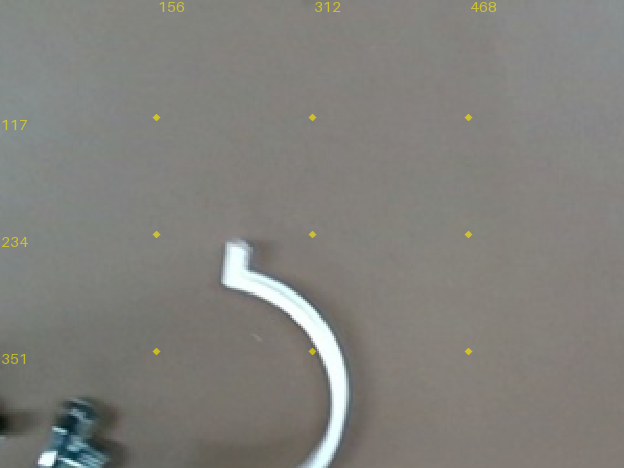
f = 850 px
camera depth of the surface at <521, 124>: 510 mm.
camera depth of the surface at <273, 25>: 518 mm.
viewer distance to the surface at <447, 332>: 533 mm.
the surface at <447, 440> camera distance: 543 mm.
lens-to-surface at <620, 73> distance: 499 mm.
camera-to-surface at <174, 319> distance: 550 mm.
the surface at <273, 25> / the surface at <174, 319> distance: 191 mm.
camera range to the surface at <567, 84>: 503 mm.
